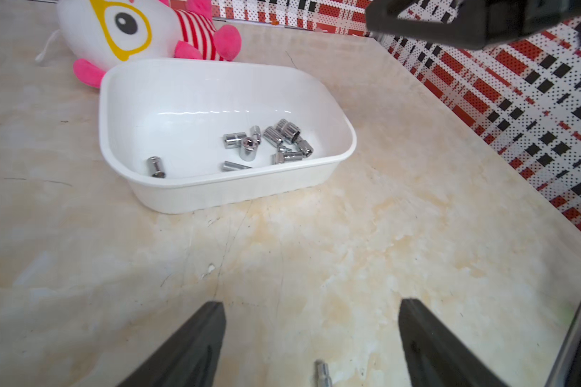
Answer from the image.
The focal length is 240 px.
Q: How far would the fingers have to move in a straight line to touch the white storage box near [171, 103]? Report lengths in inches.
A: Estimated at 11.5 in.
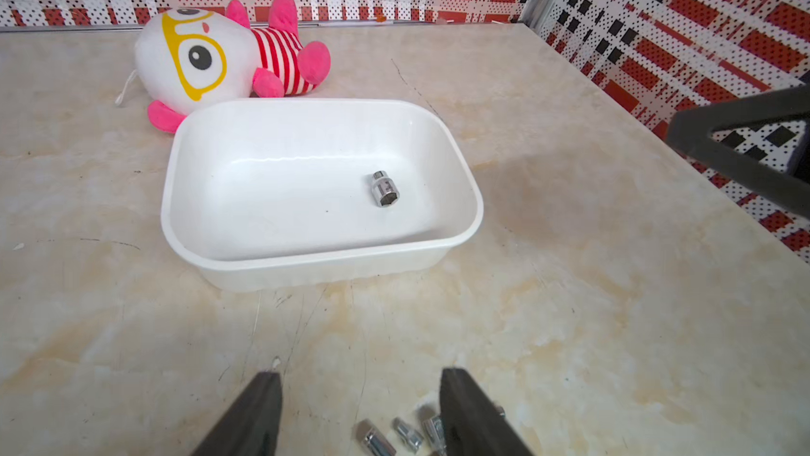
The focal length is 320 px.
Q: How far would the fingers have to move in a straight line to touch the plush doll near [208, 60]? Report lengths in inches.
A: Estimated at 12.7 in.
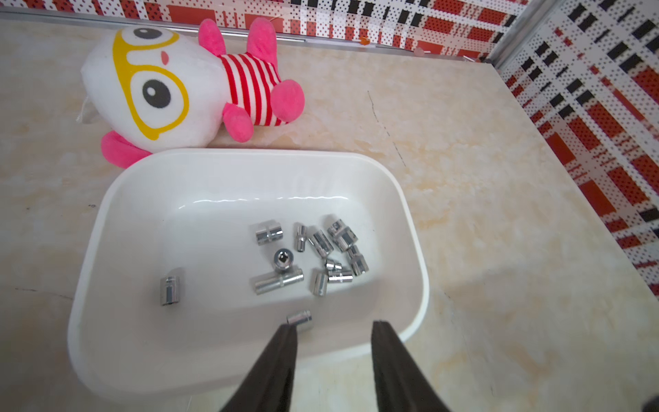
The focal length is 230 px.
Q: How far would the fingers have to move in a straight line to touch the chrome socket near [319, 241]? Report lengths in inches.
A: Estimated at 5.9 in.
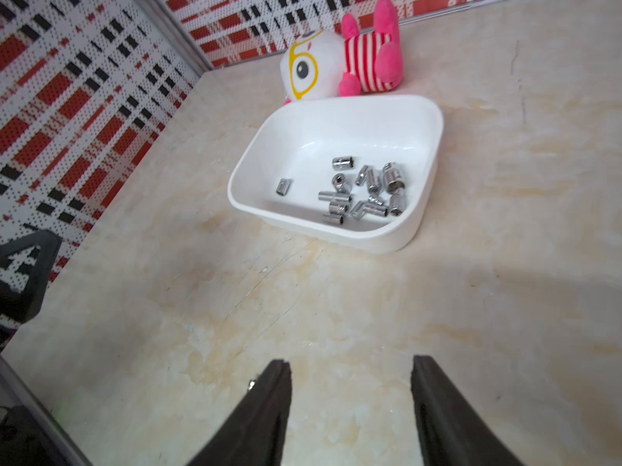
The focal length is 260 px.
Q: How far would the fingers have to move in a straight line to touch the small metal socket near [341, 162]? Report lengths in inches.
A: Estimated at 11.3 in.
